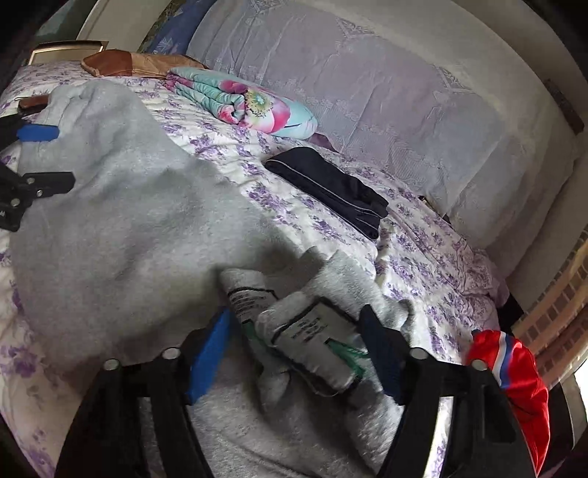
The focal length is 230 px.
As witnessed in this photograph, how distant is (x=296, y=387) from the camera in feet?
0.328

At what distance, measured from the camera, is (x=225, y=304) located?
0.129 metres

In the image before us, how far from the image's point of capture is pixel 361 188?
0.511 metres

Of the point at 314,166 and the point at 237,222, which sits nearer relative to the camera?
the point at 237,222

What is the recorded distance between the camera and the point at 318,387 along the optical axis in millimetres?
92

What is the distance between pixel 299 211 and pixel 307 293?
23.1 centimetres

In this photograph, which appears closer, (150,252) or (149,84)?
(150,252)

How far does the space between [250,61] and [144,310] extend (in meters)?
1.095

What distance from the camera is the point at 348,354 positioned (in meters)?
0.095

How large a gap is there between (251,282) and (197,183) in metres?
0.106

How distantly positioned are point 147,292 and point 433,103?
3.099 ft

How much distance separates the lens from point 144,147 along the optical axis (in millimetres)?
170

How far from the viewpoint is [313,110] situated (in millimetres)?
775

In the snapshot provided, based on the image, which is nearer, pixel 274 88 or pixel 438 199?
pixel 438 199

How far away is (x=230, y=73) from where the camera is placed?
796 millimetres

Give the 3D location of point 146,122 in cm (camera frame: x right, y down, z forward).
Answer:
(-16.1, -13.8, 17.7)

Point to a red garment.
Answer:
[515,368]

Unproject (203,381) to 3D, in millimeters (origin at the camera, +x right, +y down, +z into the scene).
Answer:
(-34, 48, 68)
